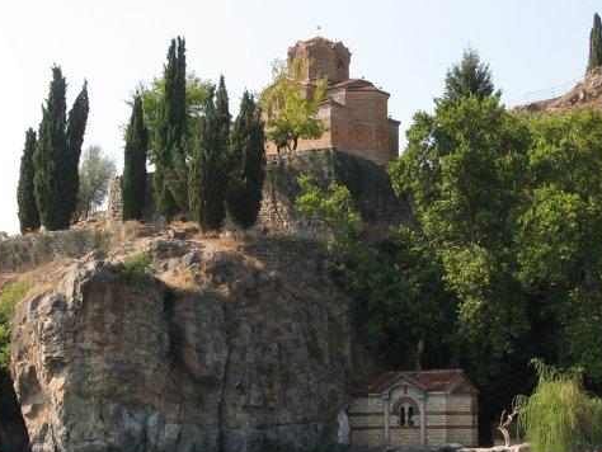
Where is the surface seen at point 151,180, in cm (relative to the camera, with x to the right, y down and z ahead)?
(-906, -272, 6678)

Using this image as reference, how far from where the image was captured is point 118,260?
2053 inches

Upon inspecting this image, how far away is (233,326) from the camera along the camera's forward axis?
53182 mm

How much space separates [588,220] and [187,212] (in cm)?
2428

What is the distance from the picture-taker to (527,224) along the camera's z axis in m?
53.9

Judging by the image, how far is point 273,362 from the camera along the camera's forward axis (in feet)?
174

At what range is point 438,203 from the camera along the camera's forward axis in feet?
187

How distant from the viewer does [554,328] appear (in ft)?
188

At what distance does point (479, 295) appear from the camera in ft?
176

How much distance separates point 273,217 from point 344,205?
4718mm

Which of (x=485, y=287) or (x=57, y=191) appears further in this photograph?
(x=57, y=191)

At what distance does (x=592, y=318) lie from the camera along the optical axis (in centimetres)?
5229

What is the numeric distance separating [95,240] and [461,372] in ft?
74.6

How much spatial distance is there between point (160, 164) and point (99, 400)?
19.4 meters

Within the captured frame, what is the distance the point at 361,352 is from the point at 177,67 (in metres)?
21.4

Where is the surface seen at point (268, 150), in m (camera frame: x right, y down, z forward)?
(-2.17, -5.05, 73.87)

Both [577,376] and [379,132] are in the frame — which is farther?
[379,132]

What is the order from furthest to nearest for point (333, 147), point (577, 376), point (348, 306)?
point (333, 147) → point (348, 306) → point (577, 376)

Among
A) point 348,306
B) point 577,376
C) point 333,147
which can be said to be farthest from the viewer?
point 333,147

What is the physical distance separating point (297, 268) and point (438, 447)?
39.7ft

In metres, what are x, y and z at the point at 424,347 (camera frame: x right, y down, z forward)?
(6.71, 6.58, 59.11)

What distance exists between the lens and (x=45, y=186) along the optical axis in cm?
6542
